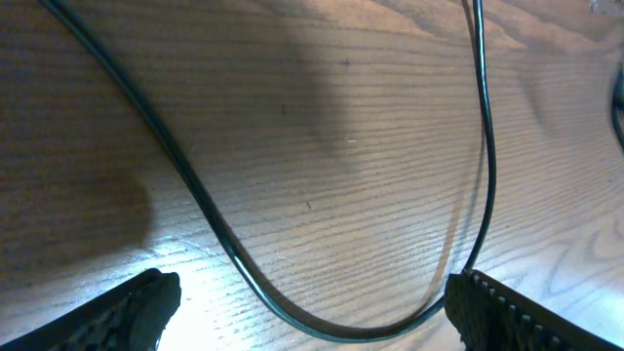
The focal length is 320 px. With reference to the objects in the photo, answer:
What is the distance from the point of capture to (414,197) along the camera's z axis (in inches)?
7.15

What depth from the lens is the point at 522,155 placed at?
0.790 feet

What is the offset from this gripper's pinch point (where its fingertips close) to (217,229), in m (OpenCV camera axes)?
(-0.036, -0.013, 0.027)

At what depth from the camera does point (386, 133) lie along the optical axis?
0.163 meters

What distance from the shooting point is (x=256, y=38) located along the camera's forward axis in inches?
4.77

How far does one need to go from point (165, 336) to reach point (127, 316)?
0.052 m

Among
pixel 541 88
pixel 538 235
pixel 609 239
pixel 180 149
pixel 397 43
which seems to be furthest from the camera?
pixel 609 239

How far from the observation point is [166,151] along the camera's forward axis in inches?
4.31

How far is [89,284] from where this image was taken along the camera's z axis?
0.336 feet

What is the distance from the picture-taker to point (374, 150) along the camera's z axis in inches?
6.32

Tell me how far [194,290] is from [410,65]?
0.147m

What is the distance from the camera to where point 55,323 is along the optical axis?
0.062 metres

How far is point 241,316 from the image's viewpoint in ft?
0.438

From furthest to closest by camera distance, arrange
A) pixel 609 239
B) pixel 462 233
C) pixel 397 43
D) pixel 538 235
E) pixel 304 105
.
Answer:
pixel 609 239 → pixel 538 235 → pixel 462 233 → pixel 397 43 → pixel 304 105

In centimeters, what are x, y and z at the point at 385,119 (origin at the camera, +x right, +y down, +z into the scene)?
(3.6, -2.9, 16.2)

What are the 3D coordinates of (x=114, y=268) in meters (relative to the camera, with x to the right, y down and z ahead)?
(-0.067, 0.031, 0.106)

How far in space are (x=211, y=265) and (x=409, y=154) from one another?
116mm

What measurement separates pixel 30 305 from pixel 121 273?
2.4cm

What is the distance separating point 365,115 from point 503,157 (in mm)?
134

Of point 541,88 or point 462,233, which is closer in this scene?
point 462,233

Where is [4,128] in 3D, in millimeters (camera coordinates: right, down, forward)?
(-86, -13, 87)

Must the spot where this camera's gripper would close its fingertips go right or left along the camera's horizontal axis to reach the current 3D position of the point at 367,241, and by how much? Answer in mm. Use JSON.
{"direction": "right", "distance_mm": 29}

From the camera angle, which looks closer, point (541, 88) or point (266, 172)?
point (266, 172)

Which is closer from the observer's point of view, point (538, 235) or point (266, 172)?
point (266, 172)

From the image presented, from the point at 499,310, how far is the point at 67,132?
12.8 cm

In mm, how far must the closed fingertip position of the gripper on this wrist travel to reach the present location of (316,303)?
65

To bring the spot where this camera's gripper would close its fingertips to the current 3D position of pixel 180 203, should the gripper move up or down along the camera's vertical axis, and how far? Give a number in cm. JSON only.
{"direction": "up", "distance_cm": 2.4}
